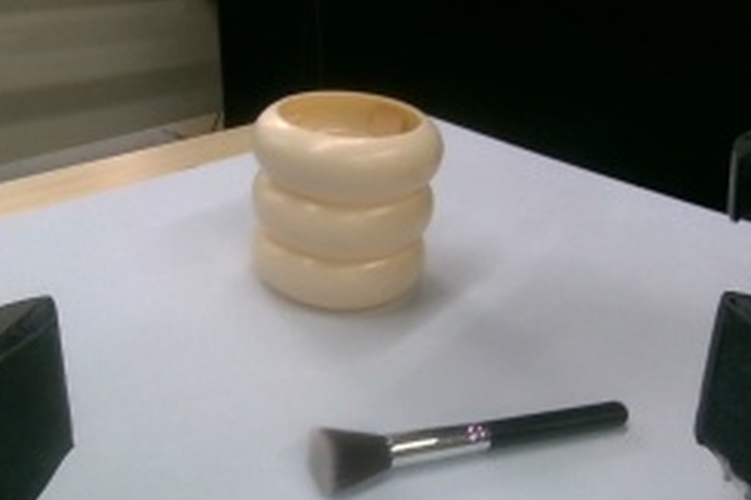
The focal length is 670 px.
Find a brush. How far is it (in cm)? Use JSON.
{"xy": [354, 455], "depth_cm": 25.7}
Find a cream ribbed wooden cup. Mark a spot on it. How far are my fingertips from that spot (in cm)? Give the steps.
Where the fingertips would meet: at (376, 314), depth ≈ 11.2 cm
Cream ribbed wooden cup: at (344, 145), depth ≈ 31.8 cm
Forward = object depth − fingertip depth = 31.8 − 11.2 = 20.6 cm
Right of the fingertips ≈ 0.4 cm
Down from the fingertips ≈ -6.9 cm
Distance = √(forward² + right² + down²) = √(20.6² + 0.4² + (-6.9)²) = 21.7 cm
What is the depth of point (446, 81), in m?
1.181
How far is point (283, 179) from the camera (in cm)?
33.4
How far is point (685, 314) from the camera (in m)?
0.390
